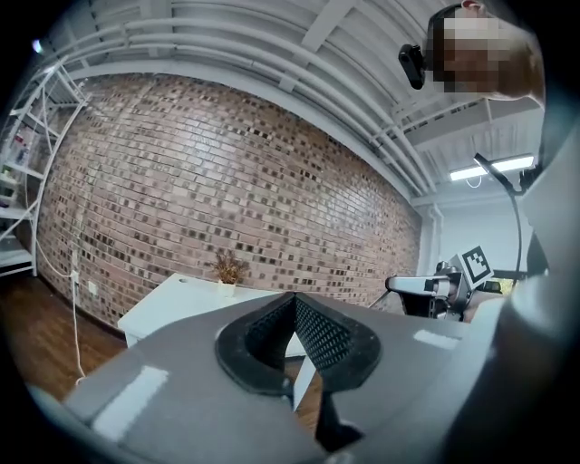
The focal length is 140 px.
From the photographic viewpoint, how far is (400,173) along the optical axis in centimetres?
187.3

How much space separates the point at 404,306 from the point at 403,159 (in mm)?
2005

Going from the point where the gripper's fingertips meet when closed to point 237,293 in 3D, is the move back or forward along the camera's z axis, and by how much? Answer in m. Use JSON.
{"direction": "forward", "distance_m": 0.683}

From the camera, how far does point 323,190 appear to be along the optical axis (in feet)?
3.999

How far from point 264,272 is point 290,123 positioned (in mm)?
1327

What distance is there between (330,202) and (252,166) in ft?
2.472

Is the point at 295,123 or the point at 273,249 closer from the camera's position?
the point at 273,249

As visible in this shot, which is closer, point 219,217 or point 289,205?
point 219,217

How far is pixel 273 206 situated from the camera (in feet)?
3.335

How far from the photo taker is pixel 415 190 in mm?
2058

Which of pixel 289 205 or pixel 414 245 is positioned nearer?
pixel 289 205

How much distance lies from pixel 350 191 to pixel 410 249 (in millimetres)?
1941

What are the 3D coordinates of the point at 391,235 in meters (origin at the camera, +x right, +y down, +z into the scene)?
(1.461, 0.085, 1.729)

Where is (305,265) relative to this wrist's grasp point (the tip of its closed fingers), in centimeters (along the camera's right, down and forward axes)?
(11.4, 25.5, 101.2)

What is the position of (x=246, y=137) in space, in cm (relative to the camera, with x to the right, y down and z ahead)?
(-34.9, -72.6, 93.1)

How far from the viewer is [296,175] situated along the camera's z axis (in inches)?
43.48

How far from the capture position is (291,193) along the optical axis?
1082 millimetres

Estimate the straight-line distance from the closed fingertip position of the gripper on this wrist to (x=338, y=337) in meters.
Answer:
0.057

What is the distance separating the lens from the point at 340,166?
1321 millimetres

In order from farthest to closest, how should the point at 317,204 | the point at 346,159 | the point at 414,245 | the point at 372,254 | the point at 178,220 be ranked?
the point at 414,245 → the point at 372,254 → the point at 346,159 → the point at 317,204 → the point at 178,220

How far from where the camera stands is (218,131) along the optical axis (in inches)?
33.02

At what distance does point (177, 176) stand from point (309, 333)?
43.56 inches

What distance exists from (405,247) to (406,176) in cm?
119.6

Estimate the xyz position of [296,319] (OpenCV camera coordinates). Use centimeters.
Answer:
(0.4, 7.0, 9.5)

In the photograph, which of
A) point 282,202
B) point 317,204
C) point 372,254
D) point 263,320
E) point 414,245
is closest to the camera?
point 263,320

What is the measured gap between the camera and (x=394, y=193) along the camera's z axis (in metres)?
1.818

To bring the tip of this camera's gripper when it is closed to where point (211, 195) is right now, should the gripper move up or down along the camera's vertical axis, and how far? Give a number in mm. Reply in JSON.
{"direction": "up", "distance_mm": 284}
